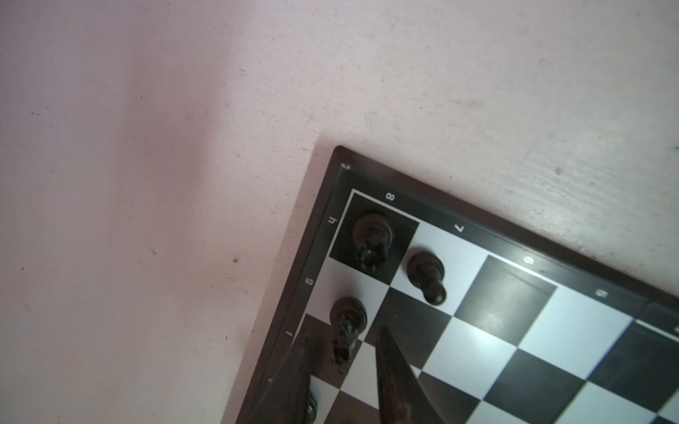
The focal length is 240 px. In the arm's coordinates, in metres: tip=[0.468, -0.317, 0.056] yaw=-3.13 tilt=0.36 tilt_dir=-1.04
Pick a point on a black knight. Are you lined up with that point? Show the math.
Black knight: at (347, 319)
Going straight down, the gripper lands at: (339, 345)
Offset right in the picture ~ 0.002 m
Offset up in the picture ~ 0.005 m
Picture right, in the arm's axes = (cos(yaw), sin(yaw)) = (cos(-3.13), sin(-3.13)) = (-1.000, -0.012)
Picture up, in the arm's axes = (-sin(yaw), cos(yaw)) = (0.012, -1.000)
Move = offset right * picture right + offset up * picture up = 0.002 * (-1.000, -0.012) + 0.005 * (0.012, -1.000) = (-0.002, -0.005) m
Goal = tip + move = (0.468, -0.317) + (-0.002, -0.005) = (0.466, -0.322) m
Distance to move = sqrt((-0.002)**2 + (-0.005)**2) = 0.005 m
Lined up (within 0.02 m)? 0.005 < 0.02, so yes
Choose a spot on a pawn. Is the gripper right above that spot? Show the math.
Pawn: at (426, 273)
Going straight down, the gripper lands at: (339, 345)
Offset right in the picture ~ 0.034 m
Offset up in the picture ~ 0.026 m
Picture right, in the arm's axes = (cos(yaw), sin(yaw)) = (cos(-3.13), sin(-3.13)) = (-1.000, -0.012)
Picture up, in the arm's axes = (-sin(yaw), cos(yaw)) = (0.012, -1.000)
Move = offset right * picture right + offset up * picture up = 0.034 * (-1.000, -0.012) + 0.026 * (0.012, -1.000) = (-0.034, -0.026) m
Goal = tip + move = (0.468, -0.317) + (-0.034, -0.026) = (0.434, -0.343) m
Distance to move = sqrt((-0.034)**2 + (-0.026)**2) = 0.043 m
Lined up (within 0.02 m)? 0.043 >= 0.02, so no
